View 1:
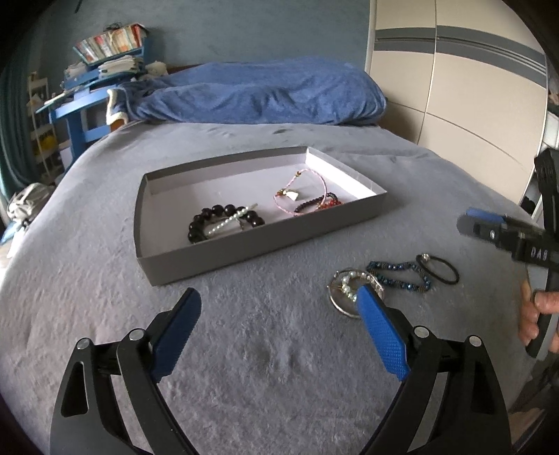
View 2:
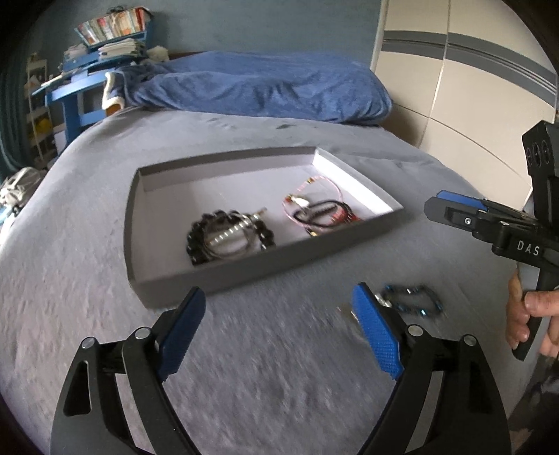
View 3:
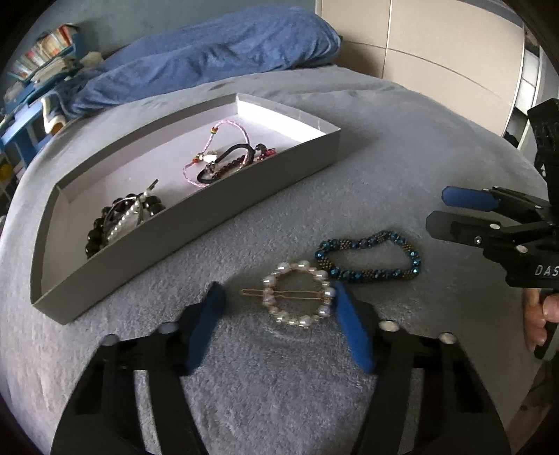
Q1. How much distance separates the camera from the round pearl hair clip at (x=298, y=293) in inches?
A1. 4.5 inches.

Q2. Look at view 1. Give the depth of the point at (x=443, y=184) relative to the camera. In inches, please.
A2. 16.7 inches.

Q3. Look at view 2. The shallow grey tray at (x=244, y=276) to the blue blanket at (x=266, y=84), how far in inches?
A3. 36.2 inches.

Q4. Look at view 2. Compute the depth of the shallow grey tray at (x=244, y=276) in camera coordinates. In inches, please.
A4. 6.3 inches.

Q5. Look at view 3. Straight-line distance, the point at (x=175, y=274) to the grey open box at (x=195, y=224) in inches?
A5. 1.4 inches.

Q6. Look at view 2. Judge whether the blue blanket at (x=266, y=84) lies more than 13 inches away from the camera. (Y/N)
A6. Y.

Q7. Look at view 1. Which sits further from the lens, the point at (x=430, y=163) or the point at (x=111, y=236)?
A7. The point at (x=430, y=163).

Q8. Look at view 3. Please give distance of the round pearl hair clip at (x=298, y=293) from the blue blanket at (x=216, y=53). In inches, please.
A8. 37.6 inches.

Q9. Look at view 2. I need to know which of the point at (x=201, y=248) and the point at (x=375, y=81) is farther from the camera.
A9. The point at (x=375, y=81).

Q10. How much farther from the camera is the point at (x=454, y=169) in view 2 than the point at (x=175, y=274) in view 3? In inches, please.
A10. 34.8 inches.

